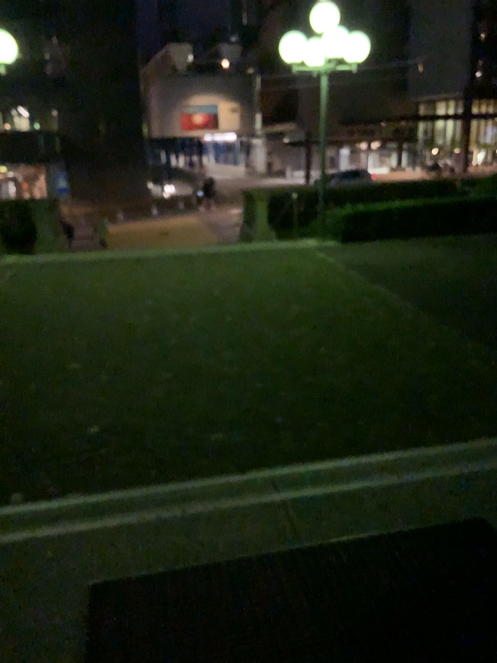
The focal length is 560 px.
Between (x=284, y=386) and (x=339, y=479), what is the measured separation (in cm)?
199

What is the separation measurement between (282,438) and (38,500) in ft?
5.12

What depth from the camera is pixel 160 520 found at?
2.33 metres

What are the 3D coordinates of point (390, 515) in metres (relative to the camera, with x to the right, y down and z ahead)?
(0.59, 0.78, 2.31)

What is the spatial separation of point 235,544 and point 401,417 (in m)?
2.18

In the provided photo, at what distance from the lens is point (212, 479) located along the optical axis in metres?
2.81

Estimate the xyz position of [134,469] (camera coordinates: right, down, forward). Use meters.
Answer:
(-0.70, 0.89, 3.48)

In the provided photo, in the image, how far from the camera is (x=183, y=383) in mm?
4730

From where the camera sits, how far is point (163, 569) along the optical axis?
6.72 ft

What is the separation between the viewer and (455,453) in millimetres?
2811

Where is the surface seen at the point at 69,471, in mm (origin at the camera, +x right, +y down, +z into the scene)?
(-1087, 901, 3439)

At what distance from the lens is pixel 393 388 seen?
14.6 feet

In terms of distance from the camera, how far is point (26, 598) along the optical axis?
1948 mm

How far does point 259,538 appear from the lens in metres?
2.19

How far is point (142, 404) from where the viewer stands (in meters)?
4.36
